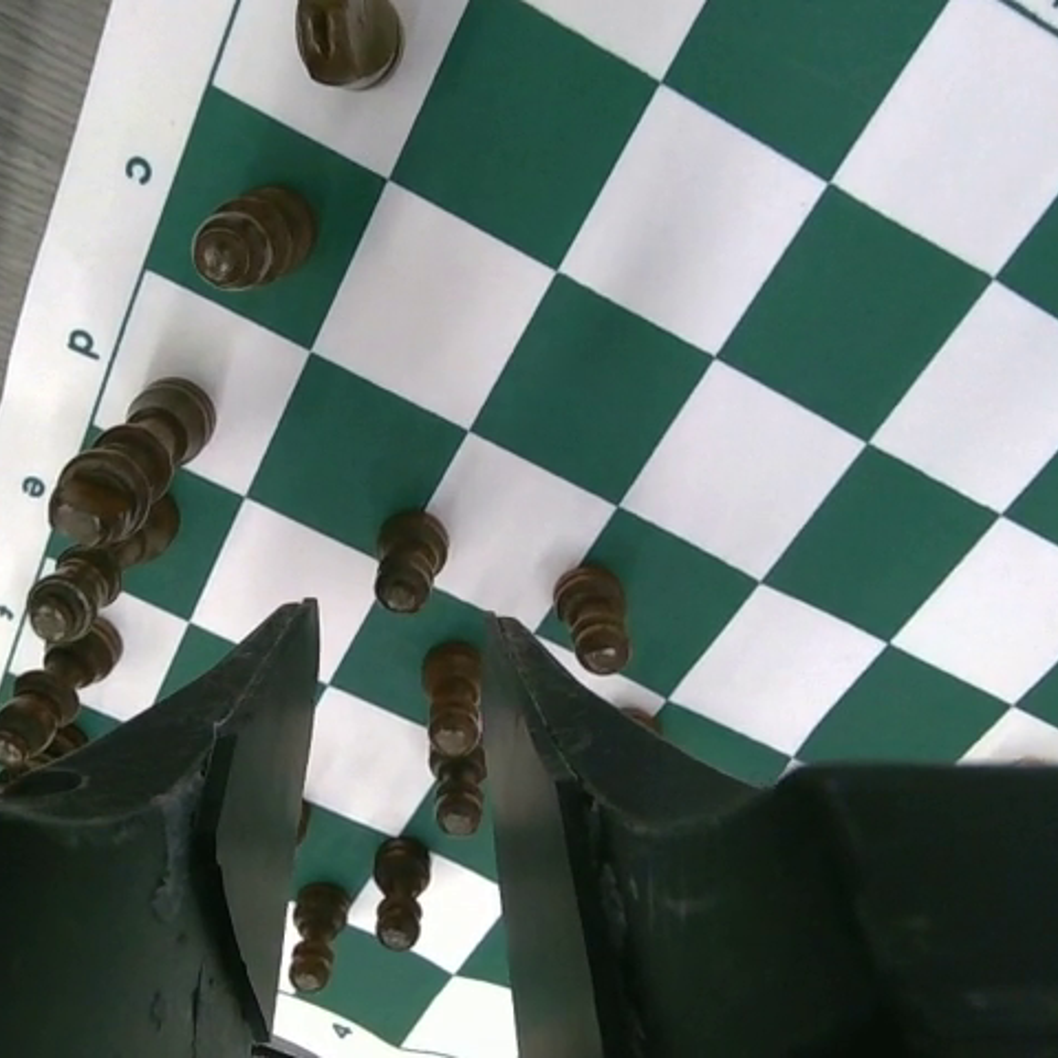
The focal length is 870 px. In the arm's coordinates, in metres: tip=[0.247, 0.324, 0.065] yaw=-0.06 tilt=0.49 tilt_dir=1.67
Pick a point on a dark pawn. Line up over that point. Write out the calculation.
Dark pawn: pixel (411, 538)
Going straight down, the gripper lands at: (406, 572)
Gap right in the image ~ -0.001 m
Gap up in the image ~ 0.002 m
Image right, in the arm's axes = (cos(yaw), sin(yaw)) = (cos(-0.06), sin(-0.06)) = (0.998, -0.060)
Image up, in the arm's axes = (-sin(yaw), cos(yaw)) = (0.060, 0.998)
Move = gap right * image right + gap up * image up = -0.001 * (0.998, -0.060) + 0.002 * (0.060, 0.998) = (-0.001, 0.002) m
New position = tip + move = (0.247, 0.324) + (-0.001, 0.002) = (0.246, 0.326) m
Length of the move = sqrt((-0.001)**2 + 0.002**2) = 0.002 m
Already lined up (within 0.02 m)? 0.002 < 0.02, so yes
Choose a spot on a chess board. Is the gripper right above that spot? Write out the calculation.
Chess board: pixel (713, 298)
Going straight down, the gripper lands at: (406, 572)
Gap right in the image ~ 0.057 m
Gap up in the image ~ 0.052 m
Image right, in the arm's axes = (cos(yaw), sin(yaw)) = (cos(-0.06), sin(-0.06)) = (0.998, -0.060)
Image up, in the arm's axes = (-sin(yaw), cos(yaw)) = (0.060, 0.998)
Move = gap right * image right + gap up * image up = 0.057 * (0.998, -0.060) + 0.052 * (0.060, 0.998) = (0.060, 0.048) m
New position = tip + move = (0.247, 0.324) + (0.060, 0.048) = (0.307, 0.372) m
Length of the move = sqrt(0.060**2 + 0.048**2) = 0.077 m
Lined up (within 0.02 m)? 0.077 >= 0.02, so no
